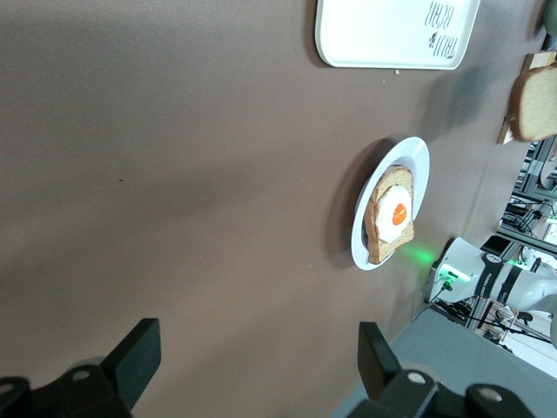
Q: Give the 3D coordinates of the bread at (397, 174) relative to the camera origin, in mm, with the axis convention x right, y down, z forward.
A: (178, -59, 516)
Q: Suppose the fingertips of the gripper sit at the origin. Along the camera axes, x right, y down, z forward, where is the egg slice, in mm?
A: (183, -55, 352)
